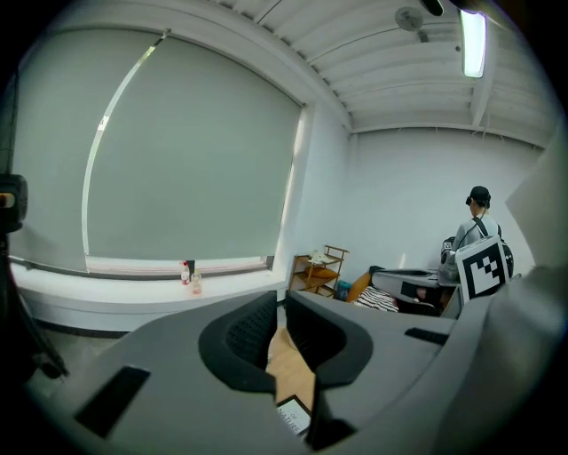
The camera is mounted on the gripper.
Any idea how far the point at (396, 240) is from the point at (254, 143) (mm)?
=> 2376 mm
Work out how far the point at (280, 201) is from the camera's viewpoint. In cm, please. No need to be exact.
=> 162 cm
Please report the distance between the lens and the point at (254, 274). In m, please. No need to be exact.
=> 1.76 m
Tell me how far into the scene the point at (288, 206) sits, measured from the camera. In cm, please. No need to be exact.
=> 168 cm
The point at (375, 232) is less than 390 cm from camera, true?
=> yes
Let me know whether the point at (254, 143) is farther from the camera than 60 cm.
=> yes
